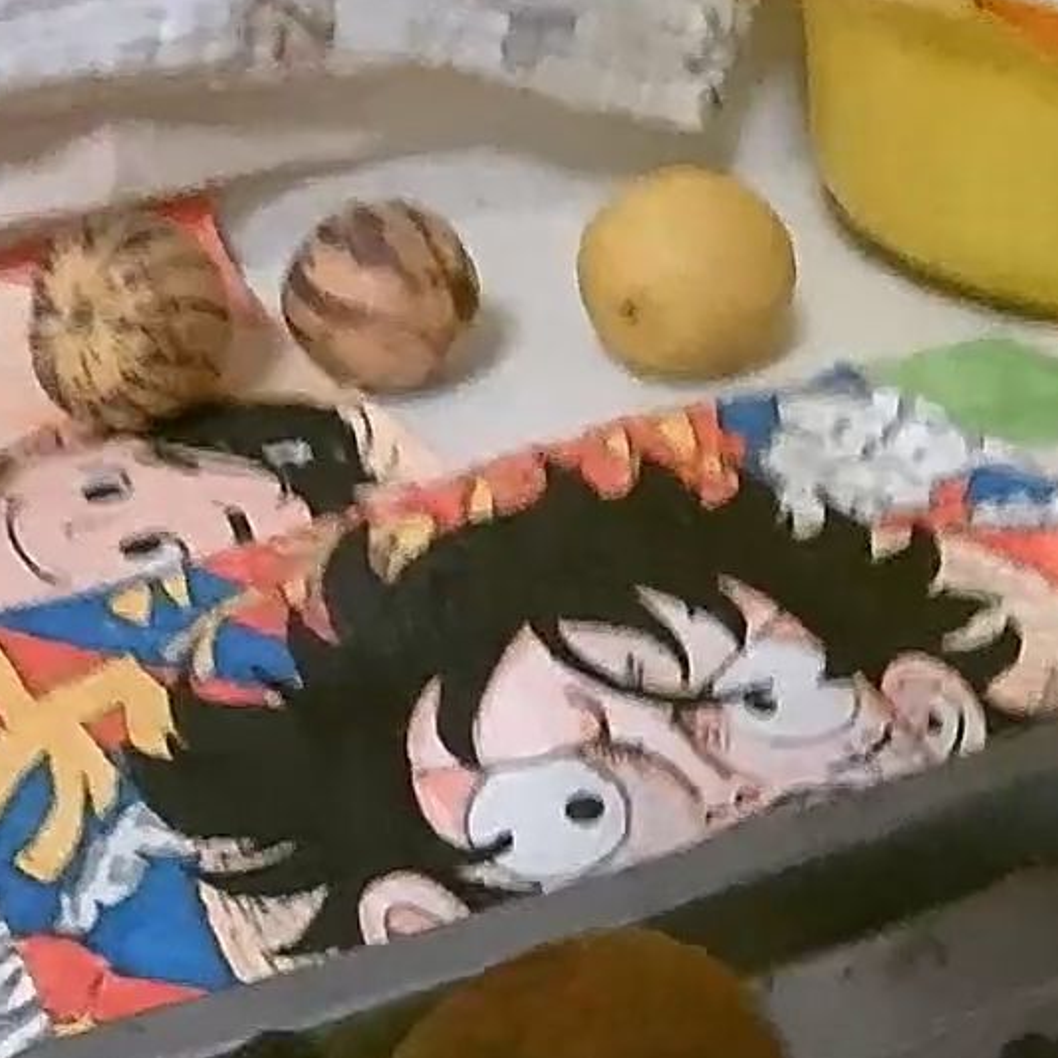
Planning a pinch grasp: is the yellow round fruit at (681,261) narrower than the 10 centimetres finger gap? Yes
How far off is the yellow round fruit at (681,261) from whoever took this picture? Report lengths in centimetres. 36.6 centimetres
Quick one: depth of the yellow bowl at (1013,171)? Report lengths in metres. 0.396 metres
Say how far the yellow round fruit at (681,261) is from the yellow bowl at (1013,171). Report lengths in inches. 4.3 inches
